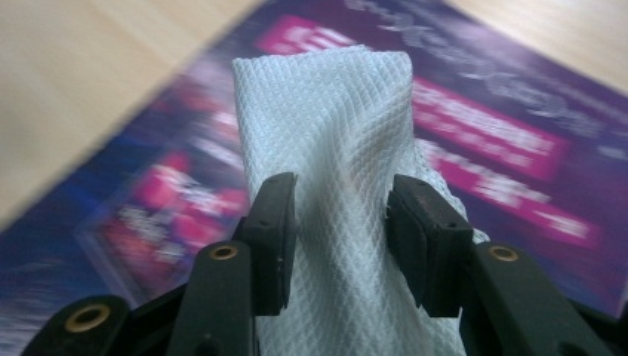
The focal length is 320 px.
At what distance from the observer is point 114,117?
0.141m

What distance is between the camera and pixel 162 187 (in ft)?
0.385

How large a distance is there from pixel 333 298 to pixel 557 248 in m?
0.090

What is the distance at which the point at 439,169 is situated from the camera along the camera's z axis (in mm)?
124

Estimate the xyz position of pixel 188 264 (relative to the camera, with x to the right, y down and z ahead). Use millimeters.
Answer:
(-42, 29, 107)

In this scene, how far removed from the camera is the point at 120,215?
0.369 feet

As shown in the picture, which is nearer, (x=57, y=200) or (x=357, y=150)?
(x=357, y=150)

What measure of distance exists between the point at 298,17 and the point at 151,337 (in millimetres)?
142

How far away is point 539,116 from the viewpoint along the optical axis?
13.8 centimetres

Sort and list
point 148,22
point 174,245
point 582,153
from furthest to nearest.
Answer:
point 148,22, point 582,153, point 174,245

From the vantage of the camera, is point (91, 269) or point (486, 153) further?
point (486, 153)

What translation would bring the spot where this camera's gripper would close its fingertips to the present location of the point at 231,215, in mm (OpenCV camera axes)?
(-38, 7, 2)

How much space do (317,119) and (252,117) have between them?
0.022m

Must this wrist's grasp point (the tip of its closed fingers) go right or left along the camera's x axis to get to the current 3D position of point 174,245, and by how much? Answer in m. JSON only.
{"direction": "left", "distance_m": 0.056}

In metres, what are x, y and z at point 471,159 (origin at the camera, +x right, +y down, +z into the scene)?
(0.063, -0.007, 0.128)

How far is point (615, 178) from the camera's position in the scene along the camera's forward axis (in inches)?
5.06

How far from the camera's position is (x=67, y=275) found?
0.340 ft

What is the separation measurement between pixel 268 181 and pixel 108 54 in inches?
4.92

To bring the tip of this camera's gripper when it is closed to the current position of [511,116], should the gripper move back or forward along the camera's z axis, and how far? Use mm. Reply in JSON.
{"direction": "forward", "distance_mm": 25}

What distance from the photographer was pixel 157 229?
0.365 feet

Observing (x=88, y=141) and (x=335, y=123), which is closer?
(x=335, y=123)

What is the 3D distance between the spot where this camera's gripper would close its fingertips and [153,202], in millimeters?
66

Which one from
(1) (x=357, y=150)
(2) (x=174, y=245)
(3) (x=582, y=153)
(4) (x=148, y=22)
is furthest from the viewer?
(4) (x=148, y=22)

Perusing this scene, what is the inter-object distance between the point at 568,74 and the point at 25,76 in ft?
0.829

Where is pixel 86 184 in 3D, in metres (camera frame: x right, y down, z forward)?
(-0.082, 0.003, 0.116)

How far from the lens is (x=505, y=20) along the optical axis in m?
0.171
